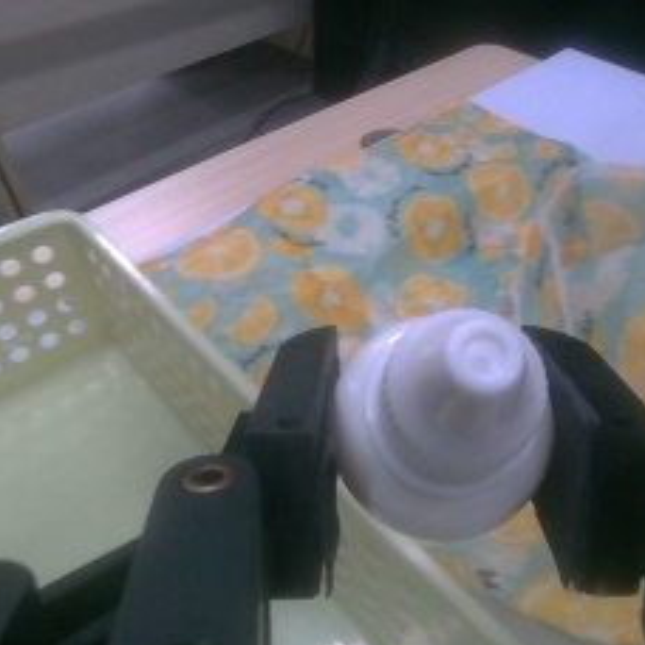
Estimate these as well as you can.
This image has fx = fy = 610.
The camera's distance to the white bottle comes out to 7.1 cm.
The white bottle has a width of 2.9 cm.
